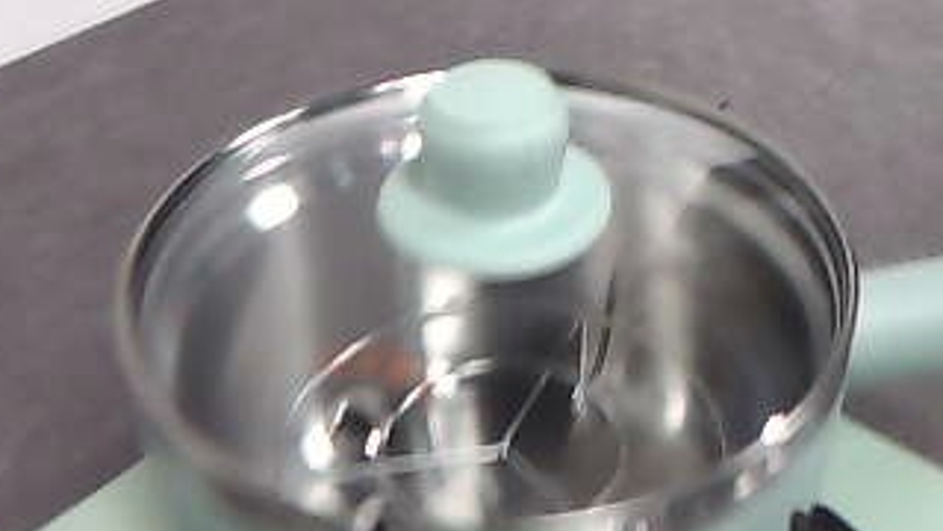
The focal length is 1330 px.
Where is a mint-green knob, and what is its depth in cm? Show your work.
Location: (493, 202)
Opposite edges: (420, 136), (606, 226)
Size in pixels = √((606 - 420)² + (226 - 136)²) = 207 px
Real size ≈ 4.4 cm
Depth = focal length × real size / size in pixels = 1330 × 4.4 / 207 = 28.3 cm
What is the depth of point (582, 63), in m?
0.647
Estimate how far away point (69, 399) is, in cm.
46.4
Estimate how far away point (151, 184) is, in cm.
56.5
